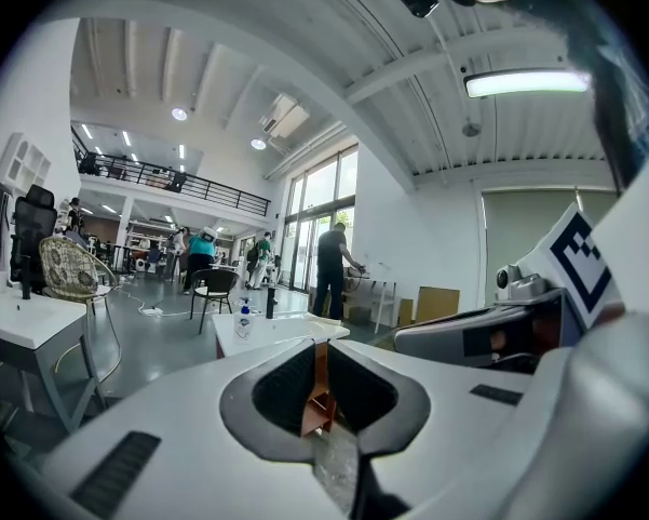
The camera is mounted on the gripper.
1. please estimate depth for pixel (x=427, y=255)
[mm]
~2358 millimetres
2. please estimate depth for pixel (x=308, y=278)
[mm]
~4731 millimetres
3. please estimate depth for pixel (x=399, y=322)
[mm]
~2494 millimetres
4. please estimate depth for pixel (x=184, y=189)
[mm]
~4387 millimetres
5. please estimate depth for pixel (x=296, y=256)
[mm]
~5197 millimetres
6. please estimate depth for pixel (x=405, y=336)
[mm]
~124 millimetres
